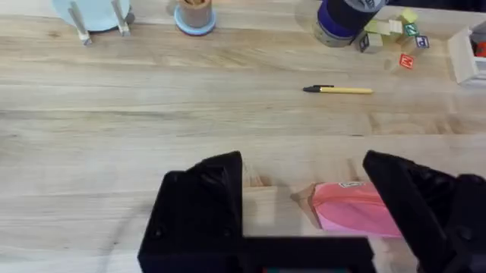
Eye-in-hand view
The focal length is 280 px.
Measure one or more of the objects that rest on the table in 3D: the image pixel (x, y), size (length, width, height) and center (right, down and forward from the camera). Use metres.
- blue round coaster: [191, 31], [0.076, 0.051, 0.021], [-0.091, -0.217, 0.535] m

